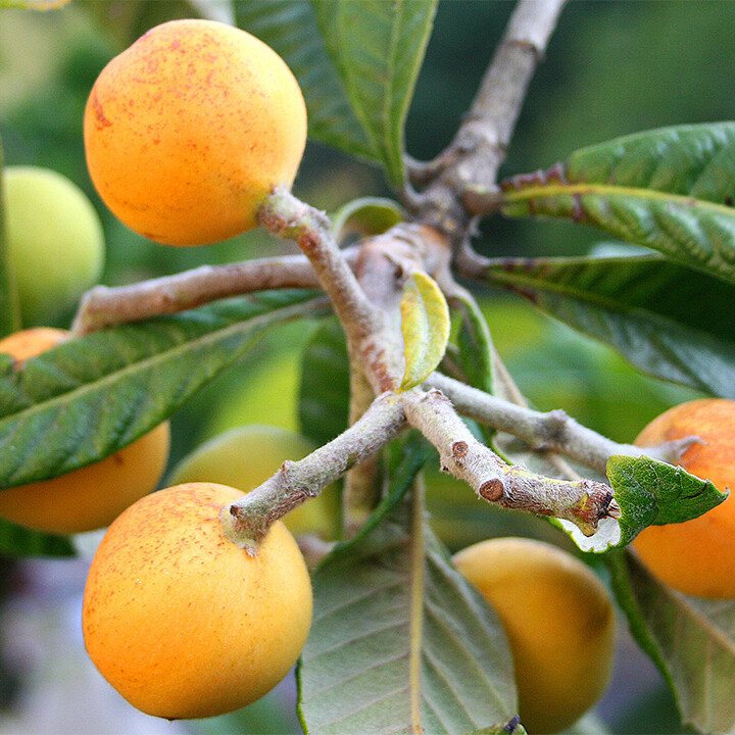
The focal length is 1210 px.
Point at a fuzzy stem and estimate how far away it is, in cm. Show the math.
Location: (192, 289)
Edge pixels: (76, 315), (355, 256)
Apparent span = sqrt((355 - 76)^2 + (315 - 256)^2) = 285 px
Actual span: about 5.9 cm
Depth = focal length * actual span / apparent span = 1210 * 5.9 / 285 = 25.0 cm
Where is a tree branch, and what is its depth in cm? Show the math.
Location: (547, 428)
Edge pixels: (425, 383), (674, 460)
Apparent span = sqrt((674 - 425)^2 + (460 - 383)^2) = 261 px
Actual span: about 4.5 cm
Depth = focal length * actual span / apparent span = 1210 * 4.5 / 261 = 20.9 cm
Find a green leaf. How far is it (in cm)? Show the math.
Location: (400, 636)
Edge pixels: (406, 458), (423, 730)
Apparent span = sqrt((423 - 406)^2 + (730 - 458)^2) = 273 px
Actual span: about 5.2 cm
Depth = focal length * actual span / apparent span = 1210 * 5.2 / 273 = 23.0 cm
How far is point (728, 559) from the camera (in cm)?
20.5
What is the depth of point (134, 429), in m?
0.240
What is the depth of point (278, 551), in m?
0.198
